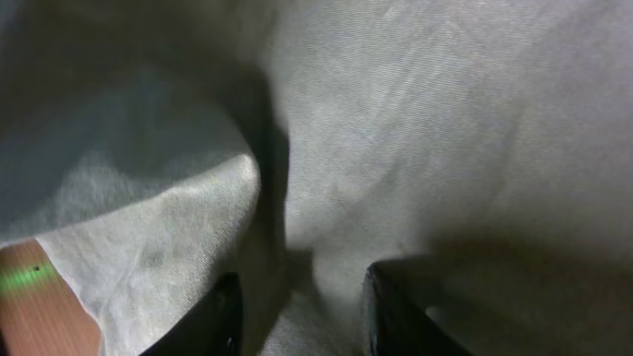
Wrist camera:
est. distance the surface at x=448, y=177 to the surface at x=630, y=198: 3.3 centimeters
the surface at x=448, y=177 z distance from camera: 8.4 centimeters
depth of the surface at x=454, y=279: 8.7 centimeters
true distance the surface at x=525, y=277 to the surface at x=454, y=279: 1.5 centimeters
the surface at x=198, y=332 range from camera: 6.6 centimeters
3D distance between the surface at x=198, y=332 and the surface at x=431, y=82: 7.3 centimeters
